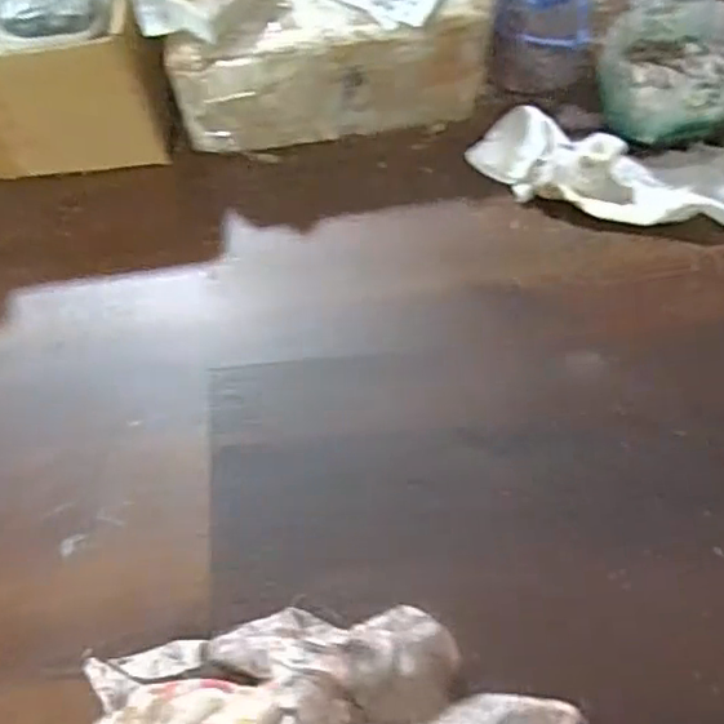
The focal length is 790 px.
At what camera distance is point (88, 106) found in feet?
1.743

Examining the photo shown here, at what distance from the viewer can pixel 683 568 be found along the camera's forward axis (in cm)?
37.0

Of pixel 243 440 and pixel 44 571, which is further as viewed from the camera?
pixel 44 571

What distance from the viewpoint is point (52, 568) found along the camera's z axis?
0.481m

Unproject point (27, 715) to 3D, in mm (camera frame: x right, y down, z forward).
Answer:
(-184, 195, 451)

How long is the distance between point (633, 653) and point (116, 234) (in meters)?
0.440

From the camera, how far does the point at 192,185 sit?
23.58 inches

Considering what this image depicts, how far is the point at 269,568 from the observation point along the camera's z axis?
0.384 meters

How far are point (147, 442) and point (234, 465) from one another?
0.455 ft

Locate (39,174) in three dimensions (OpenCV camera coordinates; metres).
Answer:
(-0.232, -0.135, 0.580)

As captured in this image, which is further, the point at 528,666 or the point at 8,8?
the point at 8,8

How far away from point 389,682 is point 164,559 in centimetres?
23.4

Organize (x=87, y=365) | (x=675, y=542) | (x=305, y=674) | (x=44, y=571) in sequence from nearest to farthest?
(x=305, y=674) < (x=675, y=542) < (x=44, y=571) < (x=87, y=365)

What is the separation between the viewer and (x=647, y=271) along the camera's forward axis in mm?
543

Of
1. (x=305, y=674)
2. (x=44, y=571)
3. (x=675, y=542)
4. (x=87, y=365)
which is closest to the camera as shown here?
(x=305, y=674)

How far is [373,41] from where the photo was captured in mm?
518

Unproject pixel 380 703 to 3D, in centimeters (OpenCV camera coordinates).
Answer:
(0.7, 12.3, 28.8)

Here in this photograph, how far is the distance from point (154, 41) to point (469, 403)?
0.314 m

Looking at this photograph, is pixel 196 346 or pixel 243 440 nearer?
pixel 243 440

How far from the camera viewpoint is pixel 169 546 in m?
0.490

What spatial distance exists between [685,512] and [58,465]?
36.8cm

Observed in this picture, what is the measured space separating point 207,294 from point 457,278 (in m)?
0.175

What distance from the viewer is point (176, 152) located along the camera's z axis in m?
0.609
